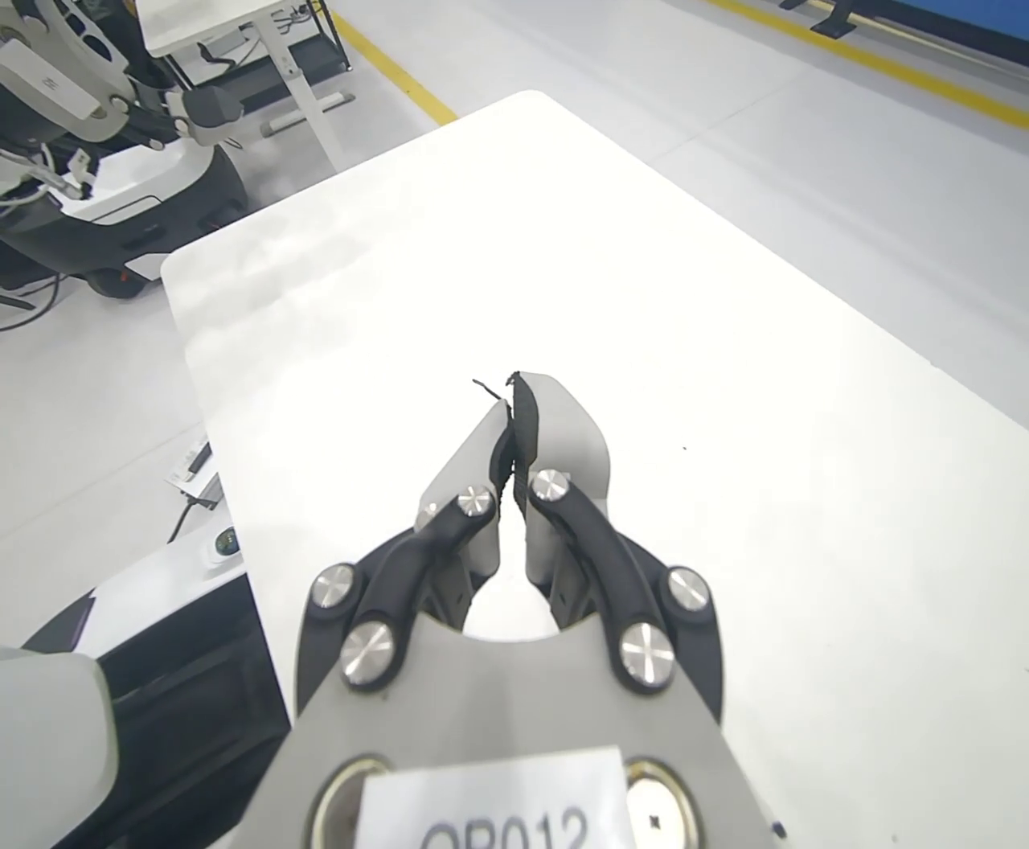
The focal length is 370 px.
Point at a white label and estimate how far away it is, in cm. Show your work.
Position in the image: (566, 800)
Opposite edges: (362, 797), (625, 797)
Size in pixels = 625 - 362 = 263 px
Real size: about 3.3 cm
Distance from the camera = focal length * real size / size in pixels = 370 * 3.3 / 263 = 4.6 cm
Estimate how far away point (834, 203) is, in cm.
121.8
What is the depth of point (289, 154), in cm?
168.9
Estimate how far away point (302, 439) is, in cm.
34.0
